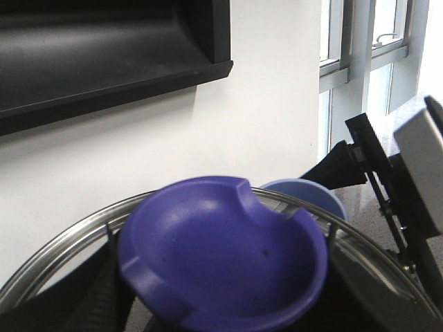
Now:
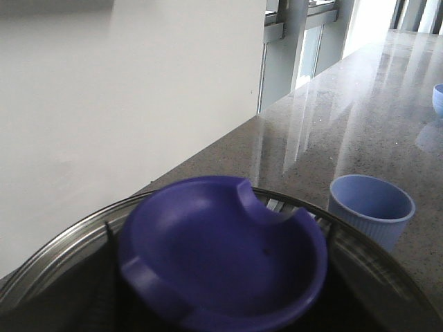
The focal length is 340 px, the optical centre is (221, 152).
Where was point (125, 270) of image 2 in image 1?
on the gripper
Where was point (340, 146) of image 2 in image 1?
hidden
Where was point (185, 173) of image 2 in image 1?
hidden
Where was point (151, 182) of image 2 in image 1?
hidden
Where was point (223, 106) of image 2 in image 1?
[285, 161]
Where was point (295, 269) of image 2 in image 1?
on the gripper
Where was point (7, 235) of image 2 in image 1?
hidden
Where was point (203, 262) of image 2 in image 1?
moved
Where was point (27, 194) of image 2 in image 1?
hidden
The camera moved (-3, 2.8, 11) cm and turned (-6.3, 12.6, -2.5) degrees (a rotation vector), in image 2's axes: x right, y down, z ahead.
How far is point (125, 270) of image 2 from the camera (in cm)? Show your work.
Same point in image 1: it moves with the camera, so can't triangulate
Estimated depth ≈ 9.4 cm
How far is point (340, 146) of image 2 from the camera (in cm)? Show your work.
Same point in image 1: hidden, so can't triangulate
Estimated depth ≈ 68.7 cm
